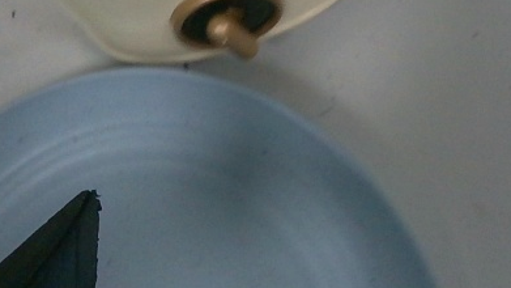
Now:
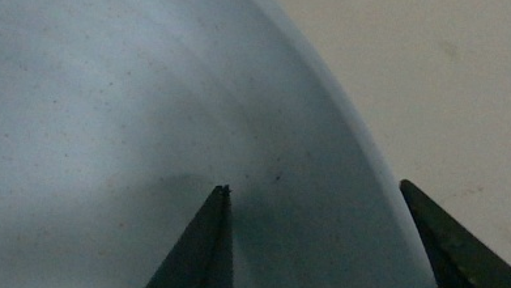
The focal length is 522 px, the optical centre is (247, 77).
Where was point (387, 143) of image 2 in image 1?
[437, 265]
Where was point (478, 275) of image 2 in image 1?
on the gripper
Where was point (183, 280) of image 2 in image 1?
on the gripper
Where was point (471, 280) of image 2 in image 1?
on the gripper
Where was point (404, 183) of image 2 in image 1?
on the gripper
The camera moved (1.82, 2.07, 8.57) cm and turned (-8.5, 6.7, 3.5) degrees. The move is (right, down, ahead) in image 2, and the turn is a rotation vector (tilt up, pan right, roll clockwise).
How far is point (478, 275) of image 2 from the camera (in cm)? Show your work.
In image 1: it moves with the camera, so can't triangulate
Depth ≈ 7.1 cm
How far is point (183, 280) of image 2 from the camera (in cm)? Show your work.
In image 1: it moves with the camera, so can't triangulate
Depth ≈ 7.8 cm
